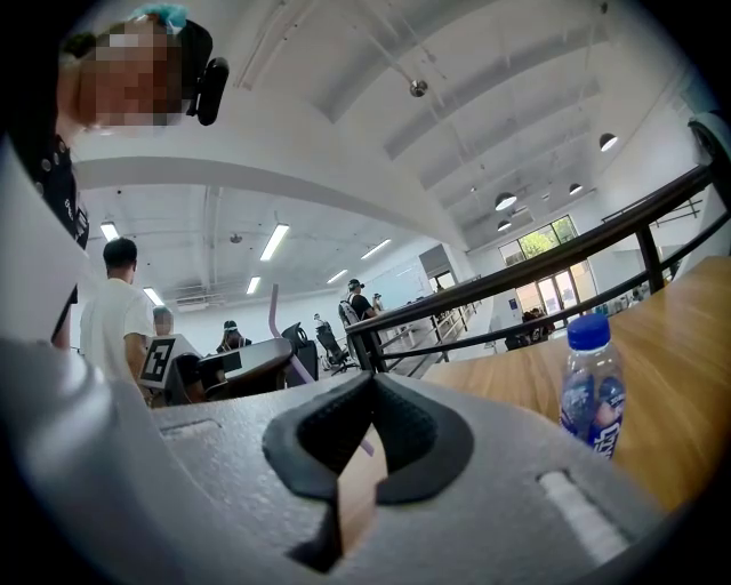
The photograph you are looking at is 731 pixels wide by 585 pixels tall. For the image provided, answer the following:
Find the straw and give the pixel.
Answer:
[273,312]

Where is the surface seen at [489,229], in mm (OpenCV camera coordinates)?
(4467, -2163, 5516)

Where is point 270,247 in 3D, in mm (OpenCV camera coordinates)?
(-1899, -766, 3019)

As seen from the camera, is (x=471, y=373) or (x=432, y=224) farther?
(x=432, y=224)

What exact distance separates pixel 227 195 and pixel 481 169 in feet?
18.731

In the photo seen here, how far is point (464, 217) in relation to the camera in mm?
5676

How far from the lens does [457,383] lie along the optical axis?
0.454m

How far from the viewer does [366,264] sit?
6478mm

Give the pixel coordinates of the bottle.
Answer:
(592, 389)

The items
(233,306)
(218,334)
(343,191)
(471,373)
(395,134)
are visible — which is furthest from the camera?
(233,306)

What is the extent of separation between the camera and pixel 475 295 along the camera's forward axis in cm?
63.2

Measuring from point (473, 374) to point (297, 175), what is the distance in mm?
1630

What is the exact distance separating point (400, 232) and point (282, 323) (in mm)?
4899

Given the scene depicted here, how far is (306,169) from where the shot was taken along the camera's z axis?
1.275 m

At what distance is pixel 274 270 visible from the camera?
5.404 metres

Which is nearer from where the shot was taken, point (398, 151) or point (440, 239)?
point (398, 151)

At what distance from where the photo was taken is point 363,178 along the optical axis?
6.222 ft

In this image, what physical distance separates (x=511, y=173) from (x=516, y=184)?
859 millimetres

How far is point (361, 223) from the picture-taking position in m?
4.751
